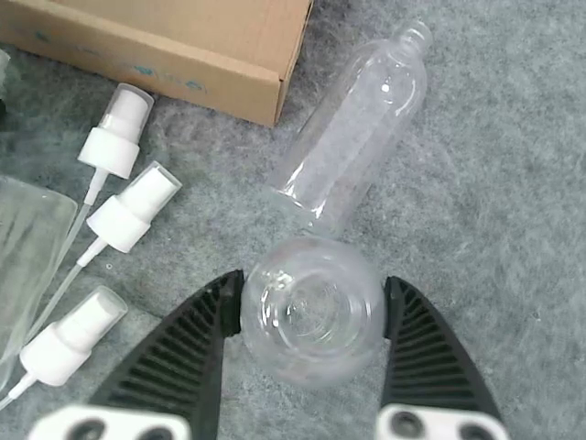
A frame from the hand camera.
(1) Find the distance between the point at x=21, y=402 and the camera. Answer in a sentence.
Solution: From where the picture was taken, the point at x=21, y=402 is about 192mm away.
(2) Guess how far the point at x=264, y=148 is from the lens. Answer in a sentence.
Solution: The point at x=264, y=148 sits 218mm from the camera.
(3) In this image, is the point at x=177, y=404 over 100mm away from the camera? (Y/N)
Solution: N
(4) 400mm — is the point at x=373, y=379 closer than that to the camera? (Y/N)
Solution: Y
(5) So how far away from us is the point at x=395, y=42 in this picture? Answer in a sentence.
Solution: The camera sees the point at x=395, y=42 at a depth of 206mm.
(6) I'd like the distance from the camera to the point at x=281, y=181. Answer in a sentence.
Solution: The z-distance from the camera to the point at x=281, y=181 is 190mm.
